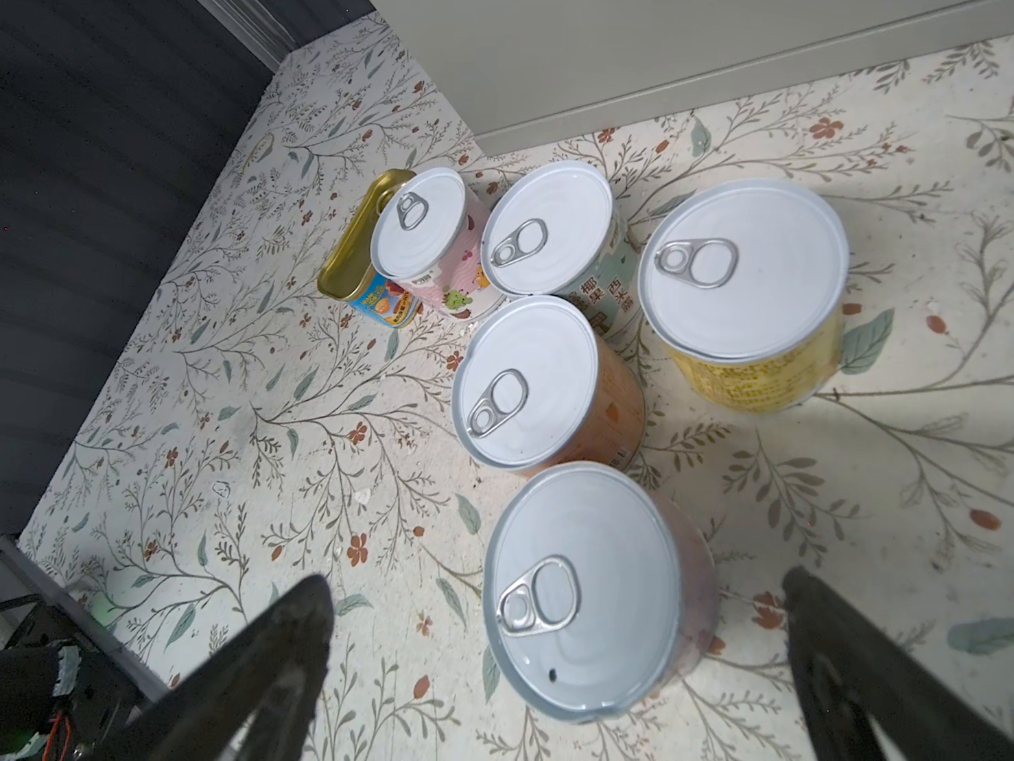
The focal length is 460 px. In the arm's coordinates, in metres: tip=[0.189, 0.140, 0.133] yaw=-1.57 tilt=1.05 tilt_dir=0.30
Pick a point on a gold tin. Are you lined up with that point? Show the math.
Gold tin: at (744, 261)
Where the gripper would land if lowered straight down: (650, 604)
Offset right in the image ≈ 0.049 m
Offset up in the image ≈ 0.108 m
Image right, in the arm's axes = (cos(yaw), sin(yaw)) = (cos(-1.57), sin(-1.57)) = (0.001, -1.000)
Image up, in the arm's axes = (-sin(yaw), cos(yaw)) = (1.000, 0.001)
Move = offset right × image right + offset up × image up = 0.049 × (0.001, -1.000) + 0.108 × (1.000, 0.001) = (0.108, -0.049) m
Goal = tip + move = (0.189, 0.140) + (0.108, -0.049) = (0.297, 0.091) m
Distance to move = √(0.108² + (-0.049)²) = 0.119 m
Lined up (within 0.02 m)? 0.119 ≥ 0.02, so no
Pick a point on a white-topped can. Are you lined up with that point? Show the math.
White-topped can: at (602, 587)
Where the gripper would land if lowered straight down: (650, 604)
Offset right in the image ≈ -0.016 m
Offset up in the image ≈ 0.005 m
Image right, in the arm's axes = (cos(yaw), sin(yaw)) = (cos(-1.57), sin(-1.57)) = (0.001, -1.000)
Image up, in the arm's axes = (-sin(yaw), cos(yaw)) = (1.000, 0.001)
Move = offset right × image right + offset up × image up = -0.016 × (0.001, -1.000) + 0.005 × (1.000, 0.001) = (0.005, 0.016) m
Goal = tip + move = (0.189, 0.140) + (0.005, 0.016) = (0.194, 0.156) m
Distance to move = √(0.005² + 0.016²) = 0.017 m
Lined up (within 0.02 m)? 0.017 < 0.02, so yes
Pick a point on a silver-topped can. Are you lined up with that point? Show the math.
Silver-topped can: at (547, 390)
Where the gripper would land if lowered straight down: (650, 604)
Offset right in the image ≈ -0.036 m
Offset up in the image ≈ 0.074 m
Image right, in the arm's axes = (cos(yaw), sin(yaw)) = (cos(-1.57), sin(-1.57)) = (0.001, -1.000)
Image up, in the arm's axes = (-sin(yaw), cos(yaw)) = (1.000, 0.001)
Move = offset right × image right + offset up × image up = -0.036 × (0.001, -1.000) + 0.074 × (1.000, 0.001) = (0.074, 0.036) m
Goal = tip + move = (0.189, 0.140) + (0.074, 0.036) = (0.263, 0.176) m
Distance to move = √(0.074² + 0.036²) = 0.082 m
Lined up (within 0.02 m)? 0.082 ≥ 0.02, so no
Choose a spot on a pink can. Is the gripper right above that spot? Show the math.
Pink can: at (432, 219)
Where the gripper would land if lowered straight down: (650, 604)
Offset right in the image ≈ -0.116 m
Offset up in the image ≈ 0.194 m
Image right, in the arm's axes = (cos(yaw), sin(yaw)) = (cos(-1.57), sin(-1.57)) = (0.001, -1.000)
Image up, in the arm's axes = (-sin(yaw), cos(yaw)) = (1.000, 0.001)
Move = offset right × image right + offset up × image up = -0.116 × (0.001, -1.000) + 0.194 × (1.000, 0.001) = (0.194, 0.116) m
Goal = tip + move = (0.189, 0.140) + (0.194, 0.116) = (0.383, 0.256) m
Distance to move = √(0.194² + 0.116²) = 0.226 m
Lined up (within 0.02 m)? 0.226 ≥ 0.02, so no
